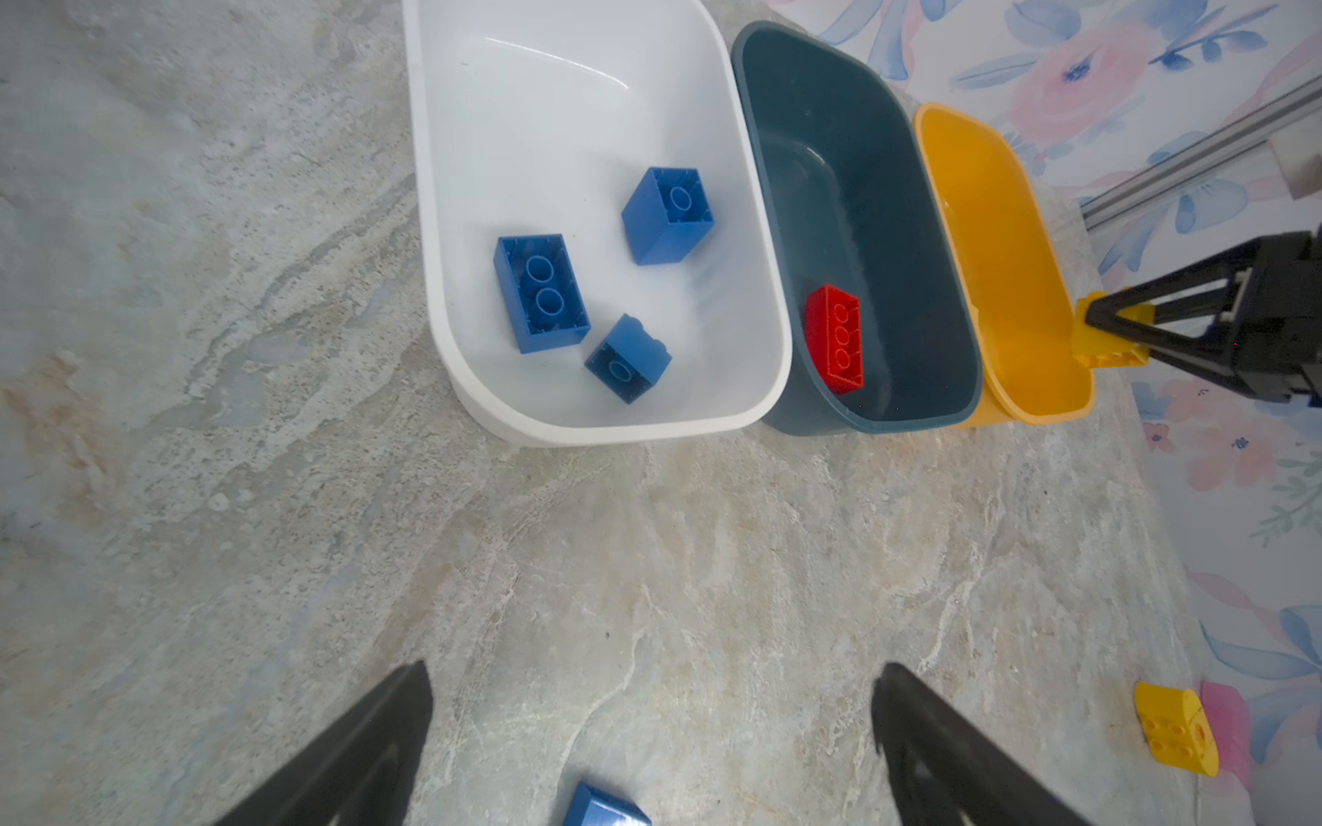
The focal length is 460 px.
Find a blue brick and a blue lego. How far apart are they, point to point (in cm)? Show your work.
Blue brick: at (631, 359), depth: about 22.3 cm
Blue lego: at (668, 213), depth: about 25.1 cm
Offset across the image: about 8.0 cm
Depth offset = 25.1 - 22.3 = 2.8 cm
Total distance = sqrt(offset across the image^2 + depth offset^2) = sqrt(8.0^2 + 2.8^2) = 8.5 cm
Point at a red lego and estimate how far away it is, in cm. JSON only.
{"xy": [833, 334], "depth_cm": 30.9}
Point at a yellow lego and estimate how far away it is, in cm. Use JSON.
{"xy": [1172, 715], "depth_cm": 39.5}
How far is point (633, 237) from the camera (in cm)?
27.0
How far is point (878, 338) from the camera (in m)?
0.355
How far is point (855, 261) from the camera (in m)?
0.368
